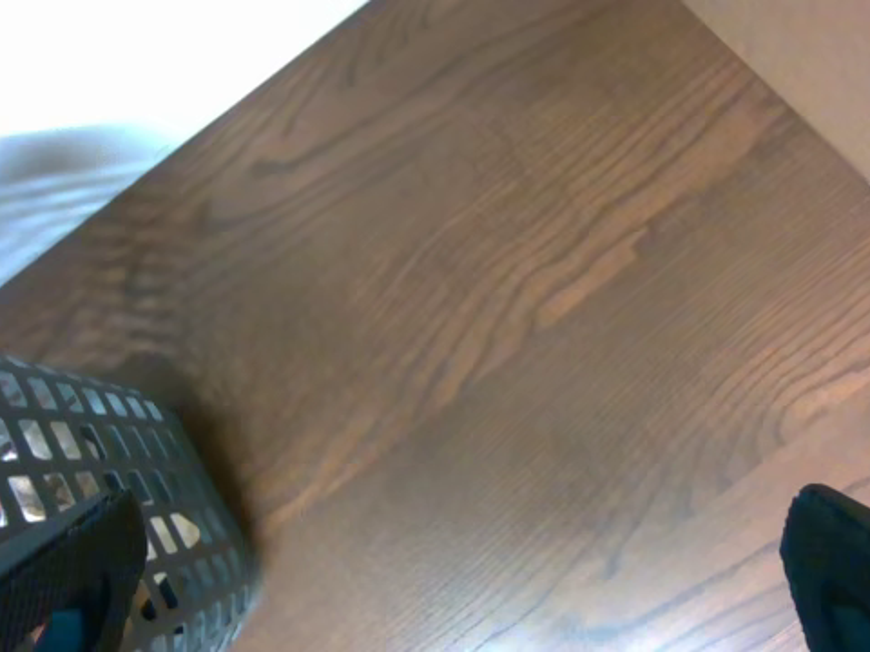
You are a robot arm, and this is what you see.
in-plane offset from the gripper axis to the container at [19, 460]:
23 centimetres to the left; 12 centimetres down
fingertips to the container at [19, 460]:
31 centimetres
